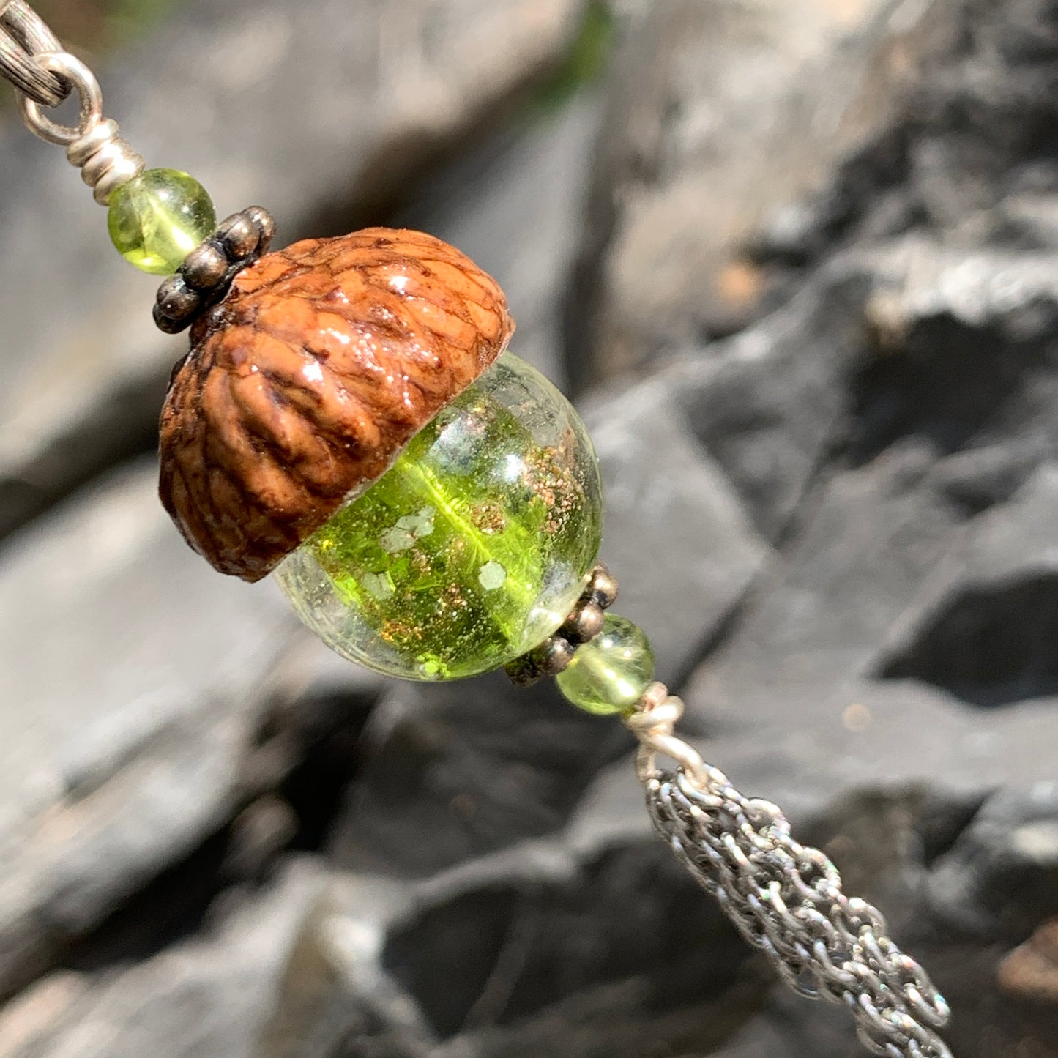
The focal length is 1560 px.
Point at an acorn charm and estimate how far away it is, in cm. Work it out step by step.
Location: (383, 454)
Endpoints: (231, 285), (548, 635)
Apparent span = √((548 - 231)² + (635 - 285)²) = 472 px
Actual span ≈ 1.9 cm
Distance = focal length · actual span / apparent span = 1560 · 1.9 / 472 = 6.3 cm
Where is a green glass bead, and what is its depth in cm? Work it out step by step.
Location: (459, 537)
Endpoints: (339, 652), (580, 420)
Apparent span = √((580 - 339)² + (652 - 420)²) = 335 px
Actual span ≈ 1.4 cm
Distance = focal length · actual span / apparent span = 1560 · 1.4 / 335 = 6.5 cm
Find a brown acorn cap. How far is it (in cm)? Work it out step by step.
Location: (315, 386)
Endpoints: (176, 523), (455, 250)
Apparent span = √((455 - 176)² + (523 - 250)²) = 390 px
Actual span ≈ 1.5 cm
Distance = focal length · actual span / apparent span = 1560 · 1.5 / 390 = 6.0 cm
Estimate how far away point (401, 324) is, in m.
0.06
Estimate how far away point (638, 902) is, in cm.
9.2
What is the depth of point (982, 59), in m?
0.09
